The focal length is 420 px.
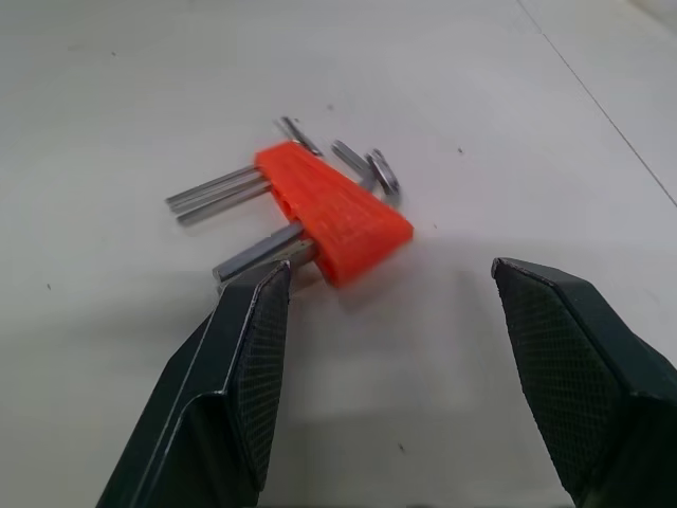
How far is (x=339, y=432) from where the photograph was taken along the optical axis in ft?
0.30

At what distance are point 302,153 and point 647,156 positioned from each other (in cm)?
15.0

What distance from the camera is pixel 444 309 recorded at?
114 mm

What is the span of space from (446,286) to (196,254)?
0.234 ft

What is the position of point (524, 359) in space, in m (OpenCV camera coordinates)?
(0.040, 0.022, 0.087)

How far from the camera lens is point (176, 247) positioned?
0.381 ft

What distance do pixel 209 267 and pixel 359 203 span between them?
4.5 cm

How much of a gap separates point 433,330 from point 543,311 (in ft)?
0.12

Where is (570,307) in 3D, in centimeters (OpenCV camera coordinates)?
(4.0, 0.9, 7.1)

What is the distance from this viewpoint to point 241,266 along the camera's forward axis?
10.7cm

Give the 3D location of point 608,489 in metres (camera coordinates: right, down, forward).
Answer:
(0.041, 0.036, 0.062)

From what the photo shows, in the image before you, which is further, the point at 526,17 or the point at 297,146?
the point at 526,17

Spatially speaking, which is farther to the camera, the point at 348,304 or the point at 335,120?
the point at 335,120

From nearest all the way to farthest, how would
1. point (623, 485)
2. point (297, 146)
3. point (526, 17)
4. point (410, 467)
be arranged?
1. point (623, 485)
2. point (410, 467)
3. point (297, 146)
4. point (526, 17)

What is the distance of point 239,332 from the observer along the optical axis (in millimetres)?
67

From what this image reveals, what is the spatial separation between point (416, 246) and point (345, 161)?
40 mm

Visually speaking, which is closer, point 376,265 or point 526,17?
point 376,265

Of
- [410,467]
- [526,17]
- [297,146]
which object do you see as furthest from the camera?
[526,17]

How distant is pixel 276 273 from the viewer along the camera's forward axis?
0.277ft

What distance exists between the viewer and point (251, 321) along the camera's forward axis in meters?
0.07

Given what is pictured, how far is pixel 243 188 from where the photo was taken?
0.13 meters

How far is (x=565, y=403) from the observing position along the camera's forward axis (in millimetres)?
70

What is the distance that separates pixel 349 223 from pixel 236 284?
1.63 inches
